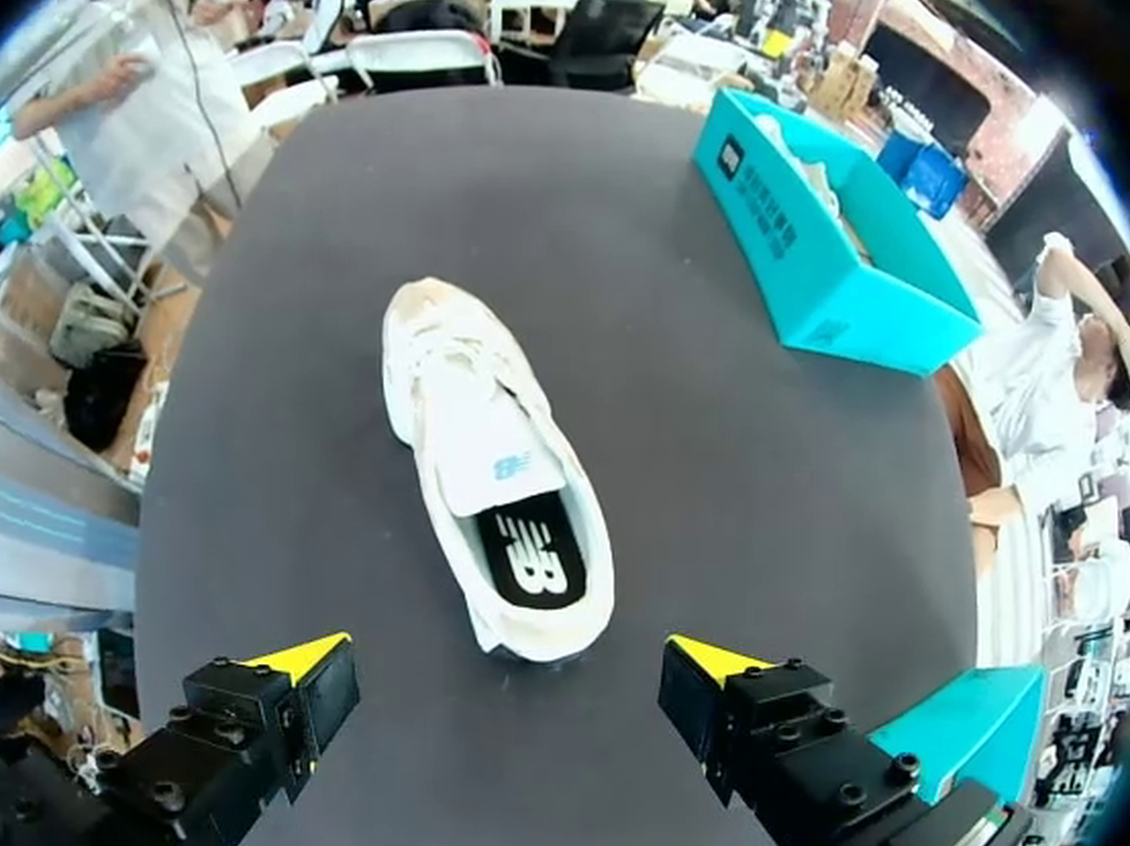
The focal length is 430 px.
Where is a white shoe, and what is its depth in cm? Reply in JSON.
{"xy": [525, 582], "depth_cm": 25.9}
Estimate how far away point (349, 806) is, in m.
0.246
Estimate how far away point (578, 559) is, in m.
0.256
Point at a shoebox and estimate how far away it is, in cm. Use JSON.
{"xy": [833, 302], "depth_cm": 28.2}
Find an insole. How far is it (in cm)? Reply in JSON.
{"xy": [529, 541], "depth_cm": 26.6}
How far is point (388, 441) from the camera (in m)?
0.326
